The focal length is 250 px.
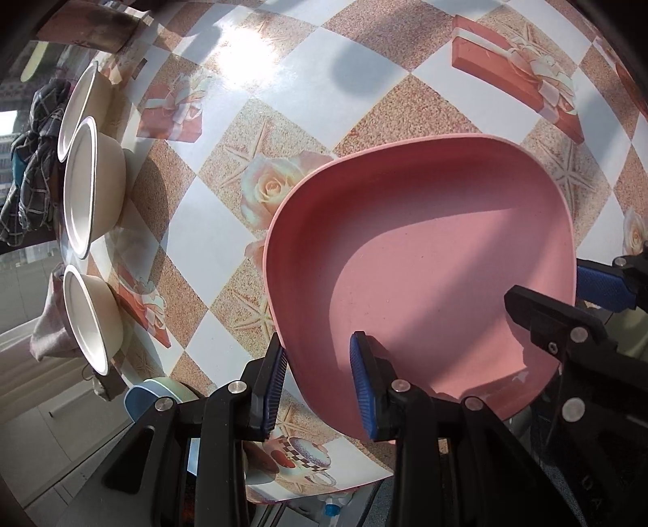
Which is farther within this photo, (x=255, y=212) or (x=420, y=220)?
(x=255, y=212)

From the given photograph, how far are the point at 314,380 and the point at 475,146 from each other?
127mm

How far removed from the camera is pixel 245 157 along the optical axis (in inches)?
4.90

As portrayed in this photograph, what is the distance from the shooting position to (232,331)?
153mm

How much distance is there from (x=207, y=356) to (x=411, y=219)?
0.165 metres

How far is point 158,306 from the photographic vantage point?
7.01 inches

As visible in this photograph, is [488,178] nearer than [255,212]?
Yes

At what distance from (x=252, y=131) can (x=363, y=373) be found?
0.133 metres

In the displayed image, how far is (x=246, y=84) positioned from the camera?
113 millimetres

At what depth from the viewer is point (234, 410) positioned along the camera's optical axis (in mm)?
66

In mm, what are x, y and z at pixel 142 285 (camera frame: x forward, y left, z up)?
(180, 155, -8)

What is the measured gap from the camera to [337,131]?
10.7cm

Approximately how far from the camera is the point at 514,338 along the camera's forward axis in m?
0.098

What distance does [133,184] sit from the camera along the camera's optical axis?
15.8 centimetres

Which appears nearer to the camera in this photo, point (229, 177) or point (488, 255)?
point (488, 255)

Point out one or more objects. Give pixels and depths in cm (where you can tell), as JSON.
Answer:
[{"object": "table", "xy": [364, 101], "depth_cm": 9.9}, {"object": "dark checked cloth", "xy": [32, 162]}, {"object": "pink square plate", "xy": [420, 260], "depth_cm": 10.6}]

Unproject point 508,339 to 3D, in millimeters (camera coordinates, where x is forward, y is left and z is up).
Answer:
(99, -100, -33)

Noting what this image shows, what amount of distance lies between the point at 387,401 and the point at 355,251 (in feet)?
0.217
